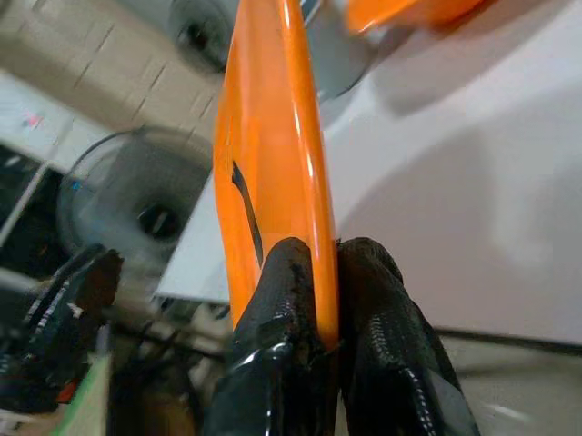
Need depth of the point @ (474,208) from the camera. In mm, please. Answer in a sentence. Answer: The point @ (474,208) has a depth from the camera of 193 millimeters.
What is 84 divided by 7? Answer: 84 divided by 7 is 12.
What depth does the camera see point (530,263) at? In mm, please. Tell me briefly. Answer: The depth of point (530,263) is 154 millimeters.
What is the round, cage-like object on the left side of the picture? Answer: A fan
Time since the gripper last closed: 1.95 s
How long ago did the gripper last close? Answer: 1.95 s
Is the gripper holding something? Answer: Yes, the gripper is holding something between its fingers.
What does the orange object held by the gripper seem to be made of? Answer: Plastic
